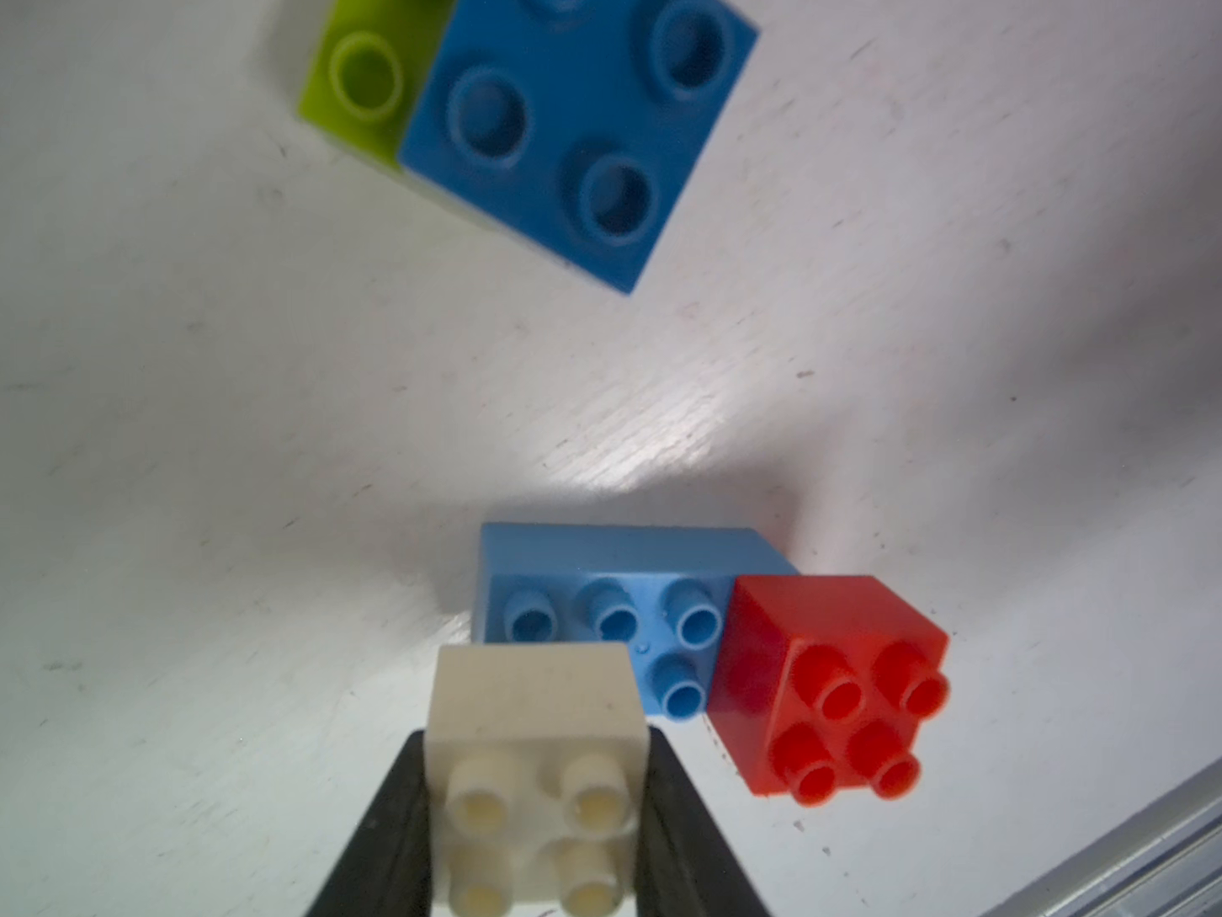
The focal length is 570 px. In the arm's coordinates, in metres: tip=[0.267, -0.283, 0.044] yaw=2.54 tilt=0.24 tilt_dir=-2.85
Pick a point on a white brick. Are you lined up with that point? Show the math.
White brick: pixel (532, 708)
Spot straight below the gripper: (541, 758)
Error right in the picture ≈ -0.002 m
Error up in the picture ≈ 0.017 m
Picture right, in the arm's axes = (cos(yaw), sin(yaw)) = (cos(2.54), sin(2.54)) = (-0.824, 0.566)
Picture up, in the arm's axes = (-sin(yaw), cos(yaw)) = (-0.566, -0.824)
Move = error right × picture right + error up × picture up = -0.002 × (-0.824, 0.566) + 0.017 × (-0.566, -0.824) = (-0.008, -0.015) m
Target = tip + move = (0.267, -0.283) + (-0.008, -0.015) = (0.259, -0.298) m
Length of the move = √((-0.008)² + (-0.015)²) = 0.017 m
Lined up (within 0.02 m)? 0.017 < 0.02, so yes
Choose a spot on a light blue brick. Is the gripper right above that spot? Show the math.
Light blue brick: pixel (615, 605)
Spot straight below the gripper: (541, 758)
Error right in the picture ≈ 0.016 m
Error up in the picture ≈ 0.017 m
Picture right, in the arm's axes = (cos(yaw), sin(yaw)) = (cos(2.54), sin(2.54)) = (-0.824, 0.566)
Picture up, in the arm's axes = (-sin(yaw), cos(yaw)) = (-0.566, -0.824)
Move = error right × picture right + error up × picture up = 0.016 × (-0.824, 0.566) + 0.017 × (-0.566, -0.824) = (-0.023, -0.005) m
Target = tip + move = (0.267, -0.283) + (-0.023, -0.005) = (0.244, -0.288) m
Length of the move = √((-0.023)² + (-0.005)²) = 0.024 m
Lined up (within 0.02 m)? 0.024 ≥ 0.02, so no
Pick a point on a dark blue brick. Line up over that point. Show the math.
Dark blue brick: pixel (571, 106)
Spot straight below the gripper: (541, 758)
Error right in the picture ≈ 0.002 m
Error up in the picture ≈ 0.090 m
Picture right, in the arm's axes = (cos(yaw), sin(yaw)) = (cos(2.54), sin(2.54)) = (-0.824, 0.566)
Picture up, in the arm's axes = (-sin(yaw), cos(yaw)) = (-0.566, -0.824)
Move = error right × picture right + error up × picture up = 0.002 × (-0.824, 0.566) + 0.090 × (-0.566, -0.824) = (-0.053, -0.073) m
Target = tip + move = (0.267, -0.283) + (-0.053, -0.073) = (0.214, -0.356) m
Length of the move = √((-0.053)² + (-0.073)²) = 0.090 m
Lined up before moving (within 0.02 m)? 0.090 ≥ 0.02, so no
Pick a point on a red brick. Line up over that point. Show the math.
Red brick: pixel (834, 693)
Spot straight below the gripper: (541, 758)
Error right in the picture ≈ 0.056 m
Error up in the picture ≈ 0.003 m
Picture right, in the arm's axes = (cos(yaw), sin(yaw)) = (cos(2.54), sin(2.54)) = (-0.824, 0.566)
Picture up, in the arm's axes = (-sin(yaw), cos(yaw)) = (-0.566, -0.824)
Move = error right × picture right + error up × picture up = 0.056 × (-0.824, 0.566) + 0.003 × (-0.566, -0.824) = (-0.048, 0.029) m
Target = tip + move = (0.267, -0.283) + (-0.048, 0.029) = (0.219, -0.254) m
Length of the move = √((-0.048)² + 0.029²) = 0.056 m
Lined up before moving (within 0.02 m)? 0.056 ≥ 0.02, so no
